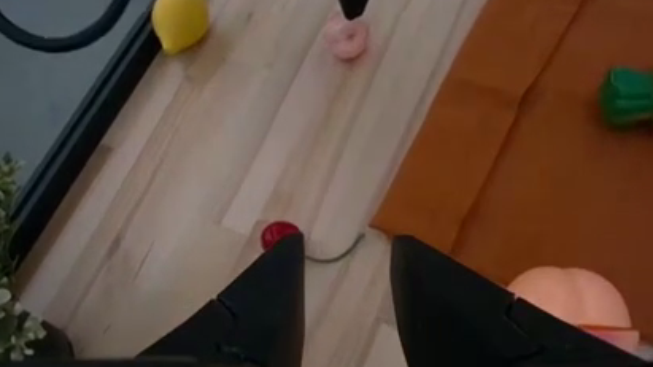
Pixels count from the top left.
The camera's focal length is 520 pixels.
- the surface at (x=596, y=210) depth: 10.8 inches.
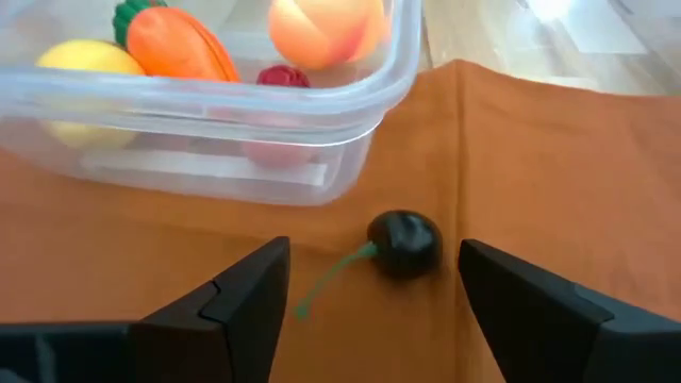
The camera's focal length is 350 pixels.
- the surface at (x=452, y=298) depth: 4.6 inches.
